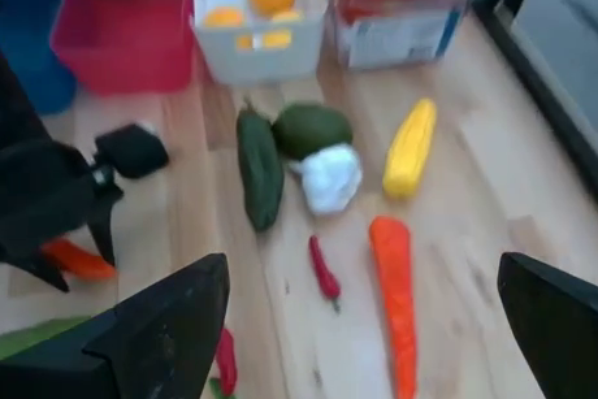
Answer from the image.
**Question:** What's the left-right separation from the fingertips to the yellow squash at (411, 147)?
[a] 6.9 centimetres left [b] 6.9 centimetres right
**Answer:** [b]

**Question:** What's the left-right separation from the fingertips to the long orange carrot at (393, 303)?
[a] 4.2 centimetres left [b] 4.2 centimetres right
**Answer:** [b]

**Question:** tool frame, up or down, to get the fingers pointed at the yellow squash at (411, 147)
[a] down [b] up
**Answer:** [a]

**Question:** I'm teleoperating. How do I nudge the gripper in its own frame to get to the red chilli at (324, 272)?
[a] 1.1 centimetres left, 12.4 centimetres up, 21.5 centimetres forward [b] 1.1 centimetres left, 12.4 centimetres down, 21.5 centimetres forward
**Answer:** [b]

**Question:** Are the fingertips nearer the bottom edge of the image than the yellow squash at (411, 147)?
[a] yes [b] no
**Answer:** [a]

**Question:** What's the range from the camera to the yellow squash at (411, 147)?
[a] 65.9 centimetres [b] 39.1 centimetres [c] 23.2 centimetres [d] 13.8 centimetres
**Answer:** [b]

